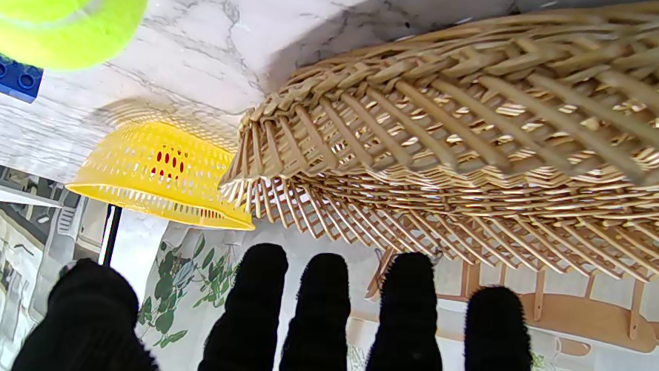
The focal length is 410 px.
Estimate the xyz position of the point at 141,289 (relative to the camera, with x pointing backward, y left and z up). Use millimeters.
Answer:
(-1111, 547, -299)

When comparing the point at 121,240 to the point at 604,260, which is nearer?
the point at 604,260

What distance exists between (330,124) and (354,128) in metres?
0.02

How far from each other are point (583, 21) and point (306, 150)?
10.6 centimetres

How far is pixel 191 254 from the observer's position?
3.463 ft

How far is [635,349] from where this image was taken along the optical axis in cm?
56.9

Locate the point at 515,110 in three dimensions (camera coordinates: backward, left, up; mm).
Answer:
(-138, -59, 23)

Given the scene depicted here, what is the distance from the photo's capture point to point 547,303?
62.7 centimetres

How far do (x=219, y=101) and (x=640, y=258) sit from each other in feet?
0.95

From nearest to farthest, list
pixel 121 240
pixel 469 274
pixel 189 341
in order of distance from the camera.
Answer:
pixel 469 274
pixel 189 341
pixel 121 240

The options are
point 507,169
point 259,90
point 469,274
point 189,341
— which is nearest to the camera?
point 507,169

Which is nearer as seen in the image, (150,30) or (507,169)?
(507,169)

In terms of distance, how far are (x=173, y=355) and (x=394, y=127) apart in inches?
38.29

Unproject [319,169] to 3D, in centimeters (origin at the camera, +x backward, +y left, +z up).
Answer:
(-16.4, 0.5, 0.6)

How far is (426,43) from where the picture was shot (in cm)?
17.6

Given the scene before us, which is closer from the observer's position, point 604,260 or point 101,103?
point 604,260

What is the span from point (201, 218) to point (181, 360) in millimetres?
612

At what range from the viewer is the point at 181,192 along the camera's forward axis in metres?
0.33

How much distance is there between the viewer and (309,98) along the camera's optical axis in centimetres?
18.8

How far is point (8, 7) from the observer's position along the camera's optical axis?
0.368 ft

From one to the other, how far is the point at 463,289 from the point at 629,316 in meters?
0.22

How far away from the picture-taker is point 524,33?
6.10 inches

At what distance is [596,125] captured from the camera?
0.413ft
